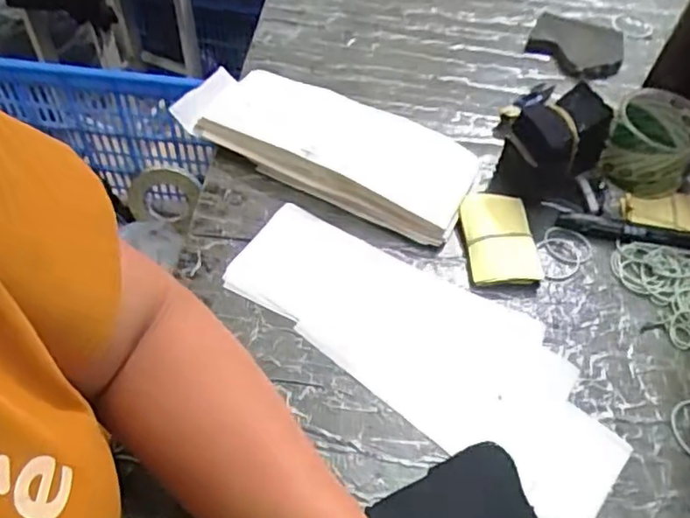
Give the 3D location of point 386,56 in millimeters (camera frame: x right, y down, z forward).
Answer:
(48, -232, 728)

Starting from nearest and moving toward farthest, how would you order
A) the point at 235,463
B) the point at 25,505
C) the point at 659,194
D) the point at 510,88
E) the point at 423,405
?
the point at 25,505
the point at 235,463
the point at 423,405
the point at 659,194
the point at 510,88

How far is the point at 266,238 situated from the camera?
562 mm

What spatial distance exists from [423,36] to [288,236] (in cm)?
33.6

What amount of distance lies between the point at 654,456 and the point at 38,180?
450mm

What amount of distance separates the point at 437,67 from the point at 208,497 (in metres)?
0.55

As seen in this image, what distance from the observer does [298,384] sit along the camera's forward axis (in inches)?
19.16

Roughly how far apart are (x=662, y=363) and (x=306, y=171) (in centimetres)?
34.6

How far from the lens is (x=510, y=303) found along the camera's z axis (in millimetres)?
539

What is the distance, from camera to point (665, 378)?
0.51 m

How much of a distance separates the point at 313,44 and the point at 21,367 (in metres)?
0.56

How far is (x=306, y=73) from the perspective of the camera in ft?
2.28

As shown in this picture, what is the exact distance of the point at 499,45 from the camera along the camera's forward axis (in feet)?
2.51

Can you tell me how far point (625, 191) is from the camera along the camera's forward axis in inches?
23.77

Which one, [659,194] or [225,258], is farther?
[659,194]

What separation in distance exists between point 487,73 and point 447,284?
11.93 inches

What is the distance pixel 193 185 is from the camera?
1.09 metres

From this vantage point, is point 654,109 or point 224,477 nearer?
point 224,477

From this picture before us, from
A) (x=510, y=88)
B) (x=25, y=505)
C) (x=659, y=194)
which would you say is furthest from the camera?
(x=510, y=88)

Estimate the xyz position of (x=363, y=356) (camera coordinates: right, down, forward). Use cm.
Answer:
(1.5, 7.7, 50.1)

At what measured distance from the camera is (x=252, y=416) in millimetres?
353

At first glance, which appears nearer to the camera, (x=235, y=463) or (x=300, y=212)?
(x=235, y=463)

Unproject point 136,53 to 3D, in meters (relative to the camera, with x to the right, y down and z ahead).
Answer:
(-0.552, -0.542, 1.676)
